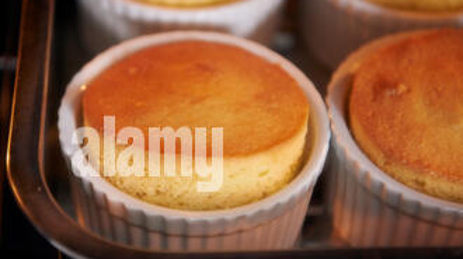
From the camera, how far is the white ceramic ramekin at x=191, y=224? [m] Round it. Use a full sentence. The white ceramic ramekin at x=191, y=224 is at a depth of 0.38 m.
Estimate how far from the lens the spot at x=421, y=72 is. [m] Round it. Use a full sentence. The camera sees the spot at x=421, y=72 at a depth of 0.42 m.
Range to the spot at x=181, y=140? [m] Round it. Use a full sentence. In this image, the depth of the spot at x=181, y=140 is roughly 0.40 m.
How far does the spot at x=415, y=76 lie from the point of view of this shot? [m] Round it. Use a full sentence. In this image, the depth of the spot at x=415, y=76 is roughly 0.42 m.
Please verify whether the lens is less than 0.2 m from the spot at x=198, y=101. no
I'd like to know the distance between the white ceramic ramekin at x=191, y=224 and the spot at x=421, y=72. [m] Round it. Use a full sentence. The distance from the white ceramic ramekin at x=191, y=224 to the spot at x=421, y=72 is 0.11 m.
